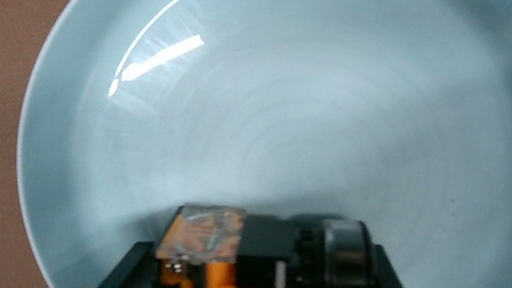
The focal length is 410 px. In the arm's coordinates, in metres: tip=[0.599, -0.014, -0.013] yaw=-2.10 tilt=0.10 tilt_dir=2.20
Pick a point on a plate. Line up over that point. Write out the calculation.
Plate: at (305, 48)
Spot straight below the gripper: (258, 271)
Error right in the picture ≈ 0.020 m
Error up in the picture ≈ 0.088 m
Picture right, in the arm's axes = (cos(yaw), sin(yaw)) = (cos(-2.10), sin(-2.10)) = (-0.505, -0.863)
Picture up, in the arm's axes = (-sin(yaw), cos(yaw)) = (0.863, -0.505)
Move = error right × picture right + error up × picture up = 0.020 × (-0.505, -0.863) + 0.088 × (0.863, -0.505) = (0.066, -0.062) m
Target = tip + move = (0.599, -0.014) + (0.066, -0.062) = (0.665, -0.076) m
Length of the move = √(0.066² + (-0.062)²) = 0.091 m
Lined up to begin with (within 0.02 m)? 0.091 ≥ 0.02, so no
